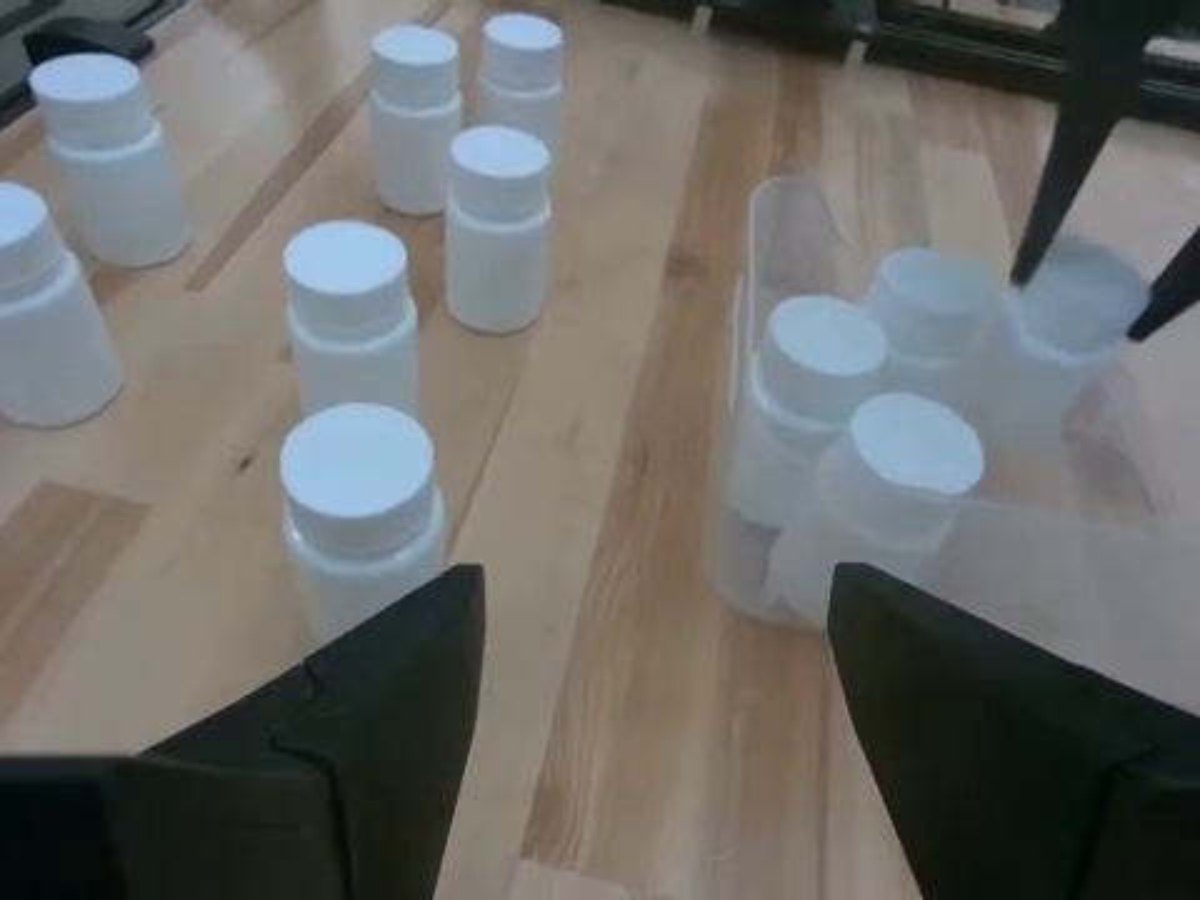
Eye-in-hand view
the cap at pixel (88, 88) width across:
0.034 m
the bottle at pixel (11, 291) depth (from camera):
0.234 m
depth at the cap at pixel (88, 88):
0.283 m
